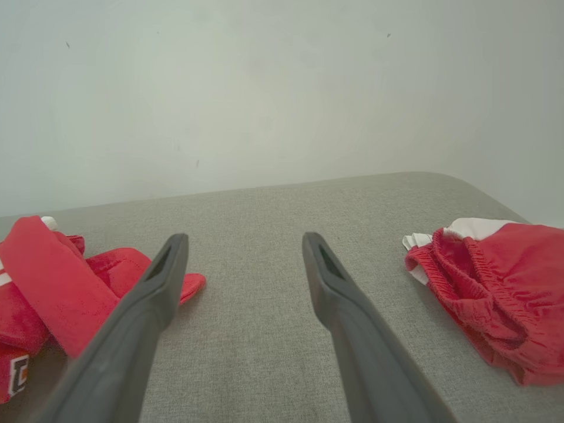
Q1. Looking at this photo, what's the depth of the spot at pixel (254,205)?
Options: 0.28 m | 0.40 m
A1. 0.40 m

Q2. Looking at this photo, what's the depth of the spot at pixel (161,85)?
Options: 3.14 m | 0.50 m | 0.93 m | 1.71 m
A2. 0.50 m

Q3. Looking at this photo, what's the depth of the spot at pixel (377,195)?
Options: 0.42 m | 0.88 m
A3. 0.42 m

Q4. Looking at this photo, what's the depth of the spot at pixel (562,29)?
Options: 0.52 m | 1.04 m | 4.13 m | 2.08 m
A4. 0.52 m

